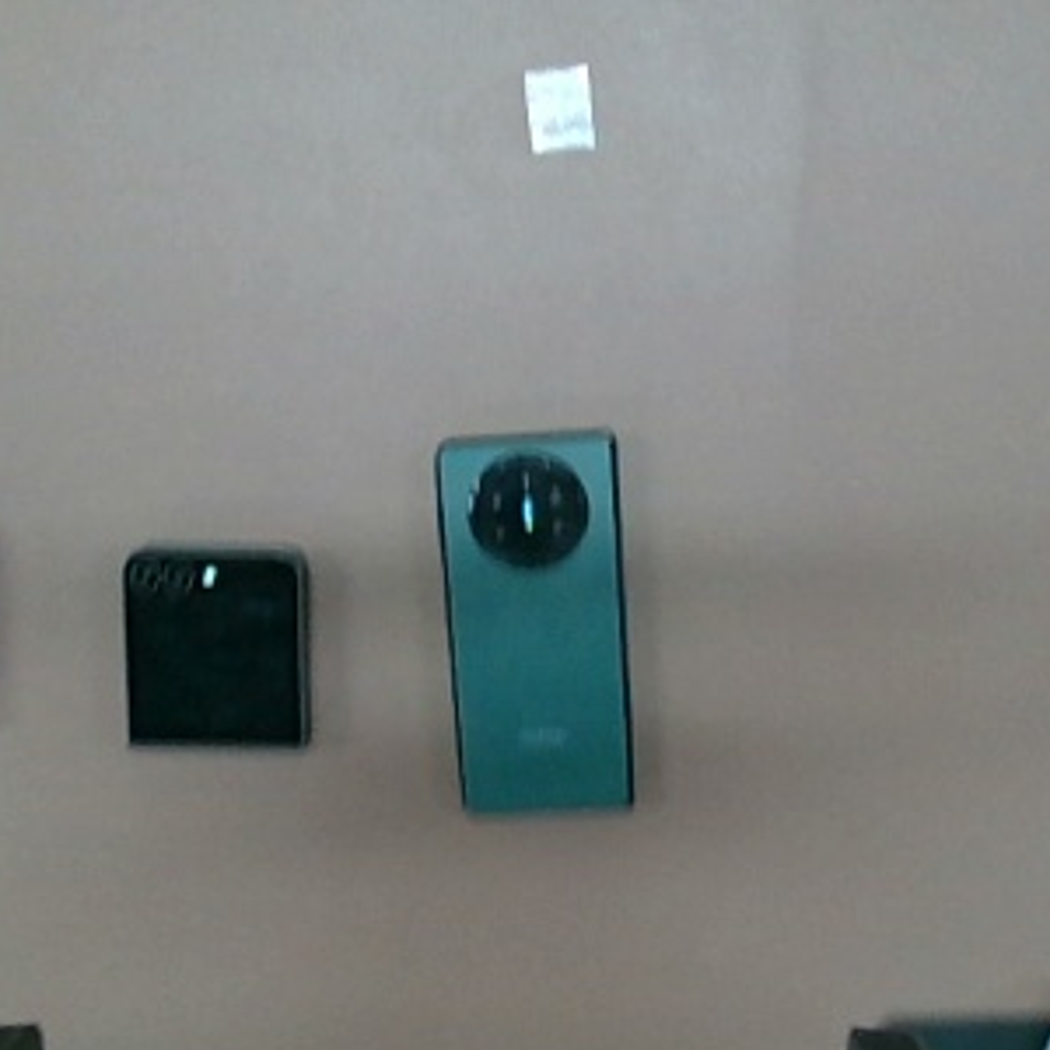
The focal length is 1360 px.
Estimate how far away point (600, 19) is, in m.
0.51
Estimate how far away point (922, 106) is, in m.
0.52
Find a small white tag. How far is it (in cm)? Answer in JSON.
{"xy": [558, 92], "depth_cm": 51.7}
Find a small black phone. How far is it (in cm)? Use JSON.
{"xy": [215, 617], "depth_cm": 54.6}
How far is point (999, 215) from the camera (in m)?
0.53
